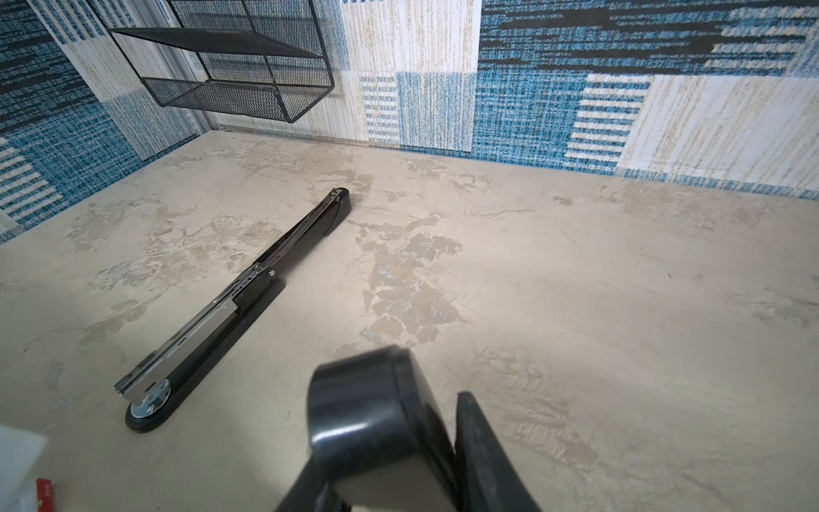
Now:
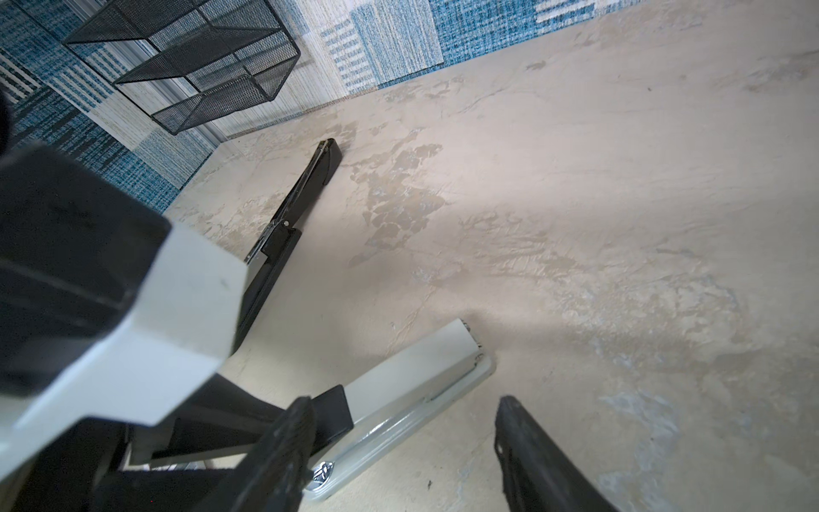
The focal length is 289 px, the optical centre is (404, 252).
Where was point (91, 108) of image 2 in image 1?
[69, 41]
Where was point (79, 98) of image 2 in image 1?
[59, 26]
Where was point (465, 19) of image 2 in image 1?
[503, 125]
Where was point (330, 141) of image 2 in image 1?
[344, 191]
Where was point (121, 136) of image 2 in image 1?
[95, 83]
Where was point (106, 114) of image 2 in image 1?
[85, 53]
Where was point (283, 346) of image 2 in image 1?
[226, 443]
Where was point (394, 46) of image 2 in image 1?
[429, 119]
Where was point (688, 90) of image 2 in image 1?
[704, 293]
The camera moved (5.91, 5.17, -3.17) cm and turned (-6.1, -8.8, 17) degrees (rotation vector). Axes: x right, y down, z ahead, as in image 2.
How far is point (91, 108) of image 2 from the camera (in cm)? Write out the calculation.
In image 1: (69, 41)
Lens distortion: small, but non-square pixels can throw off triangulation
Estimated depth: about 57.7 cm
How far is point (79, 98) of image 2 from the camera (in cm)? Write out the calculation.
In image 1: (59, 26)
Lens distortion: small, but non-square pixels can throw off triangulation
Estimated depth: about 56.4 cm
